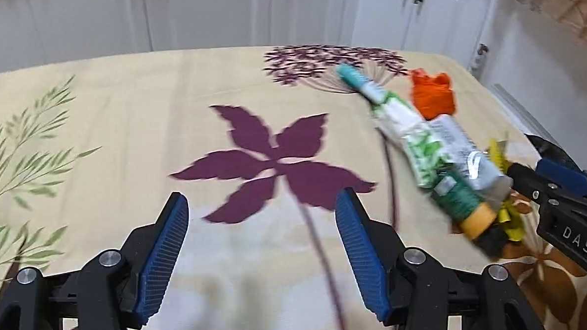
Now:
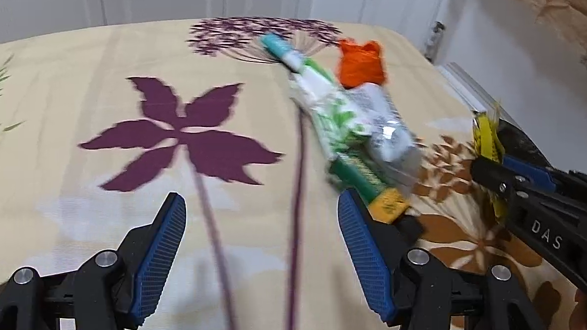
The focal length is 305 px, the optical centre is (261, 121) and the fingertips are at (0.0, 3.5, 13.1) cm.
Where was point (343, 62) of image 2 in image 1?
[416, 94]
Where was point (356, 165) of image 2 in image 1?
[450, 195]
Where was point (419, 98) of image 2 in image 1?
[484, 125]
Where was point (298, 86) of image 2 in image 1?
[387, 117]
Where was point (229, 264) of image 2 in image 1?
[342, 290]
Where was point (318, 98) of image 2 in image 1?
[406, 129]
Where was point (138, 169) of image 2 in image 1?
[240, 201]
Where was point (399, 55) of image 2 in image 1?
[459, 83]
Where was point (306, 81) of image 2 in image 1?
[394, 112]
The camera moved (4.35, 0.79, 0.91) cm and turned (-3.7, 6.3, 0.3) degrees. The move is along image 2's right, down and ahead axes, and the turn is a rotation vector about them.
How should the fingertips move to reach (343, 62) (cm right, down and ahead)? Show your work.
In image 1: (416, 94)
Lens distortion: too large to triangulate
Depth ≈ 24.9 cm
Right of the camera ≈ 7.0 cm
Down from the camera ≈ -5.0 cm
From the fingertips = (right, down, depth) − fingertips = (7.0, -5.0, 24.9) − (0.0, 3.5, 13.1) = (7.0, -8.5, 11.8) cm
Would closing now pinch that exact spot? no
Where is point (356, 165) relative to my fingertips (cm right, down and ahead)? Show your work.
In image 1: (450, 195)
Lens distortion: too large to triangulate
Depth ≈ 16.8 cm
Right of the camera ≈ 5.5 cm
Down from the camera ≈ 2.6 cm
From the fingertips = (right, down, depth) − fingertips = (5.5, 2.6, 16.8) − (0.0, 3.5, 13.1) = (5.5, -0.9, 3.7) cm
Would closing now pinch that exact spot? no
